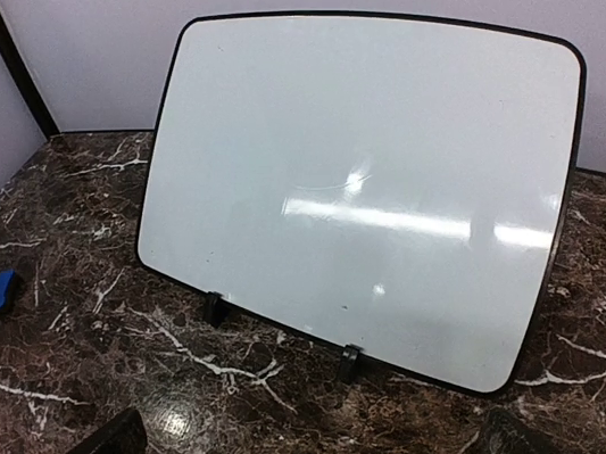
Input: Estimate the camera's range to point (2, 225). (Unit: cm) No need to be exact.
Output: 58 centimeters
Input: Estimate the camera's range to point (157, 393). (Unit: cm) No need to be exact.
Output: 34 centimeters
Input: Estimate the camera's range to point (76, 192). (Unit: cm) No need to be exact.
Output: 59 centimeters
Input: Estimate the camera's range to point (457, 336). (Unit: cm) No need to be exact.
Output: 28 centimeters
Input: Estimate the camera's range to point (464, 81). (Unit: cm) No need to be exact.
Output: 28 centimeters
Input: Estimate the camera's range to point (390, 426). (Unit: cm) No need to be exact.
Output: 30 centimeters
